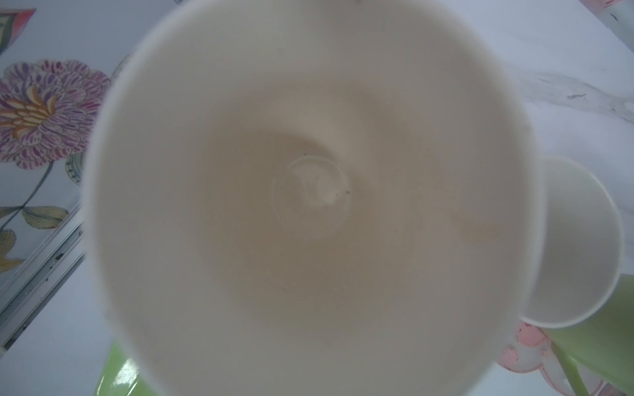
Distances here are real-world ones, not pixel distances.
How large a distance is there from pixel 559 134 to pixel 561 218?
0.141 meters

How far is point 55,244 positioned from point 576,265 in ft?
1.428

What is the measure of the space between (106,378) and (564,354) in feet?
1.262

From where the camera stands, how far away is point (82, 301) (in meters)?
0.185

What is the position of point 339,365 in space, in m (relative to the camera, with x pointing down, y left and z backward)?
(0.049, -0.007, -0.070)

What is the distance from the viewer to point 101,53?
0.542 feet

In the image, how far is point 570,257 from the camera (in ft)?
0.464

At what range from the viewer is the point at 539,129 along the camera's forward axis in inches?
8.96

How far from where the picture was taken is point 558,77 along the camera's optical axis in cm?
23.2

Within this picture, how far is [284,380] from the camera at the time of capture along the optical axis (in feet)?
0.211

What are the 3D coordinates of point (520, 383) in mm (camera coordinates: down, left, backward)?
(163, -192, -217)

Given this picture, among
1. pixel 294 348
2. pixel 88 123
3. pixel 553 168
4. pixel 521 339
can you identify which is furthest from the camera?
pixel 521 339

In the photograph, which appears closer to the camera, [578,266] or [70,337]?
[578,266]

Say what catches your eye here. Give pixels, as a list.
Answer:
- pale cream cup (309, 192)

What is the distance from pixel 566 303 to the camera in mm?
131

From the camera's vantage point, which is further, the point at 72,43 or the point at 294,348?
the point at 72,43

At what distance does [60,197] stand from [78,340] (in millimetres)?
126

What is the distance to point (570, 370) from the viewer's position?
0.192 m
